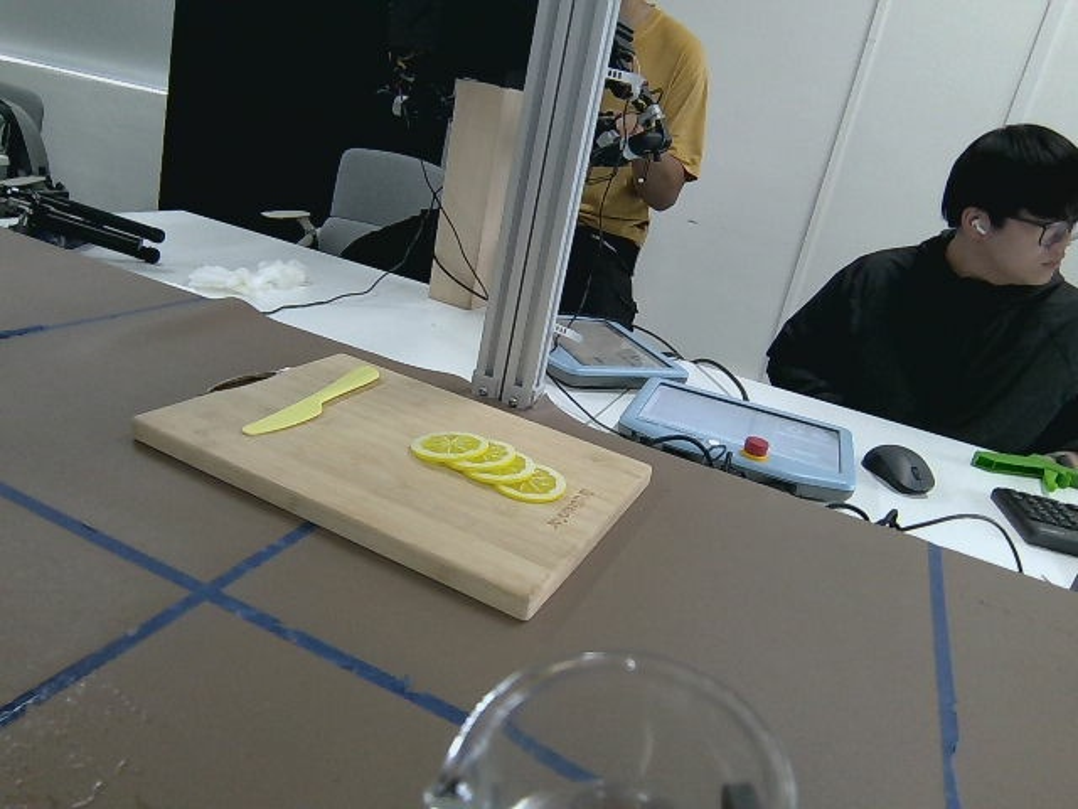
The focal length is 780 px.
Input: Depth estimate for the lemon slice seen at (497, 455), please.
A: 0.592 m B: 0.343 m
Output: A
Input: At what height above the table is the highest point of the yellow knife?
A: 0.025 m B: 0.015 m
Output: A
